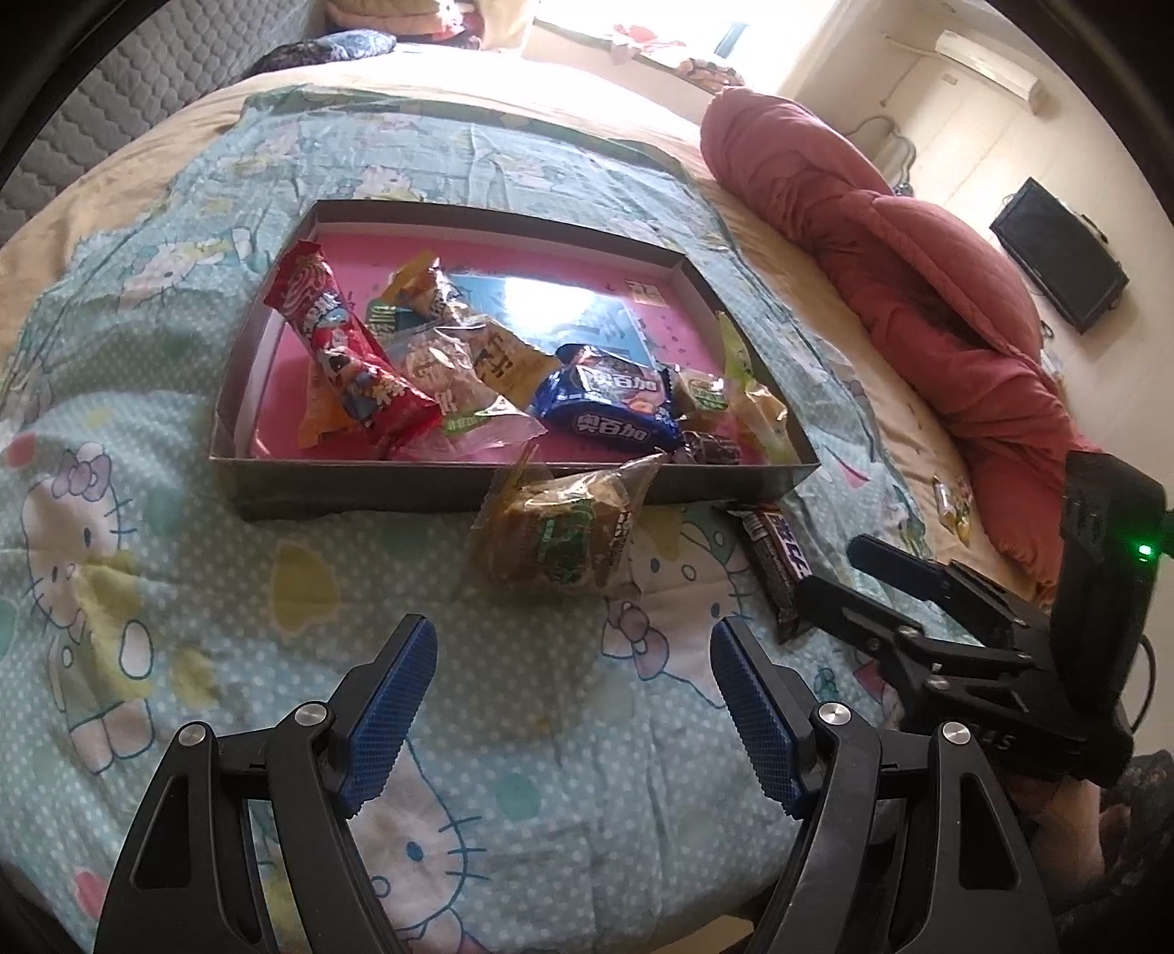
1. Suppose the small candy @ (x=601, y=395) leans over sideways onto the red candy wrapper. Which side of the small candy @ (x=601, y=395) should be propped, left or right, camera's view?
left
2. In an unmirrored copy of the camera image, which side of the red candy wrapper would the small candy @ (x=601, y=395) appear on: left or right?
right
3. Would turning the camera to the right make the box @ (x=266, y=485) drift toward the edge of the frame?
yes
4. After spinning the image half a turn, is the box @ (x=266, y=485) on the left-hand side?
no
